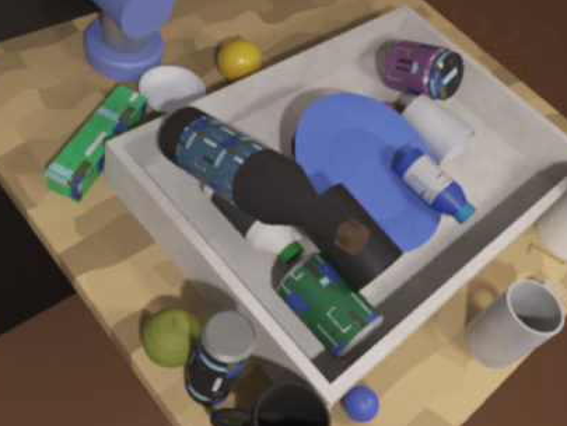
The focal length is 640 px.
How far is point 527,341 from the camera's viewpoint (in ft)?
2.431

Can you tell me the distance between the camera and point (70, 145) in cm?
79.3

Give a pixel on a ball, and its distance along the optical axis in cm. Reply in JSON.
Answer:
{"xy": [238, 59], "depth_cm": 93.3}

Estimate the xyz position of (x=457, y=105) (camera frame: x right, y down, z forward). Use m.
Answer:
(0.293, -0.181, 1.079)

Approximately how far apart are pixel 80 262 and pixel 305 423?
319 millimetres

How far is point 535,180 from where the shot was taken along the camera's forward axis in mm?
1022

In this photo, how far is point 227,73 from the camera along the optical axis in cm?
94.9

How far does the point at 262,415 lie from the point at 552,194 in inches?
20.27

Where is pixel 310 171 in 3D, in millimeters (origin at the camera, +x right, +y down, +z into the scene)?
(34, -53, 819)

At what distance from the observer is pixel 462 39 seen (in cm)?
119.9

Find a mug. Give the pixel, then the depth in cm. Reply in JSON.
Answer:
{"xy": [506, 332], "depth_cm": 75.0}

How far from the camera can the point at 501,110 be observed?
1.034m

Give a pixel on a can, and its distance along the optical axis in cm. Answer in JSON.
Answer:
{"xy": [219, 356], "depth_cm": 58.5}

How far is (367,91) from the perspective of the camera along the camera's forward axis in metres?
1.044

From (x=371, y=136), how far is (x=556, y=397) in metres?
1.354

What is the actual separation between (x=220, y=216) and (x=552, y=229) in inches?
18.98

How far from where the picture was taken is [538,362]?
1.949 metres
